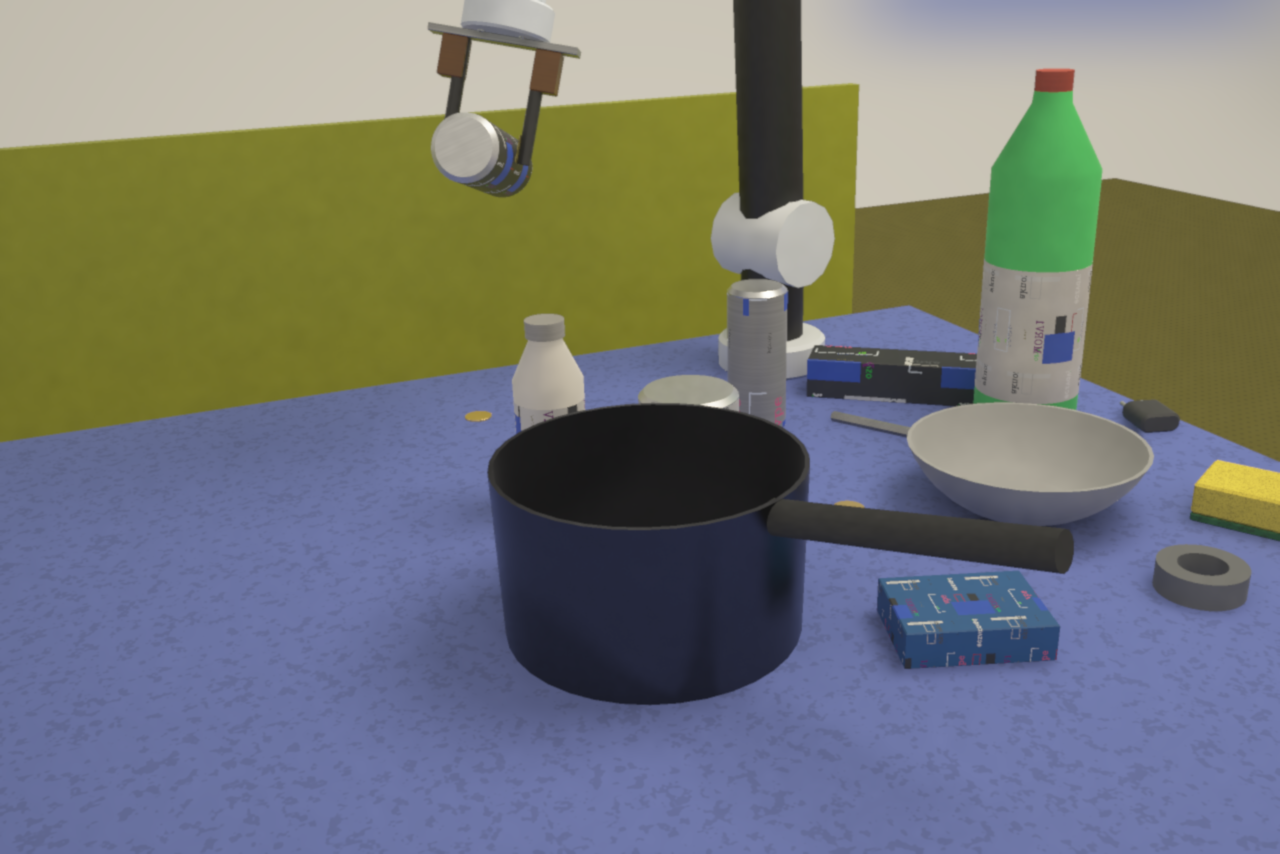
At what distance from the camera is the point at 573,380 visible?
89.4 cm

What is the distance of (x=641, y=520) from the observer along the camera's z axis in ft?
2.817

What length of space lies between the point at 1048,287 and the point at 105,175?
0.927 meters

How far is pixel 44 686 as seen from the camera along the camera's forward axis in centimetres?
73.0

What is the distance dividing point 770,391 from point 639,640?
0.427 metres

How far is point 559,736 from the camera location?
666 mm

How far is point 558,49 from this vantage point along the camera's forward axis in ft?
3.095

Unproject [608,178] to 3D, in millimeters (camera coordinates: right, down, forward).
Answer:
(-38, -297, 1417)

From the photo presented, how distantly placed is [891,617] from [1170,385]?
10.364ft

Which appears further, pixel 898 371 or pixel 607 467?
pixel 898 371

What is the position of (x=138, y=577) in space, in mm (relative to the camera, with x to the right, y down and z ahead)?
(-363, 109, 859)

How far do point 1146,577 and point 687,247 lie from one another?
2.632ft

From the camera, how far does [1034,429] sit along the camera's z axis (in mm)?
981

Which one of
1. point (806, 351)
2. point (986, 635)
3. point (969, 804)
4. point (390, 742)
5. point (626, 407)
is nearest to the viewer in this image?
point (969, 804)

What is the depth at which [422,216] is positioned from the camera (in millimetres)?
1349

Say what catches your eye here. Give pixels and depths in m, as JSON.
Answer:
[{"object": "coin", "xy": [478, 416], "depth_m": 1.138}]

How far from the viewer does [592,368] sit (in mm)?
1268

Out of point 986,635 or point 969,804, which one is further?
point 986,635
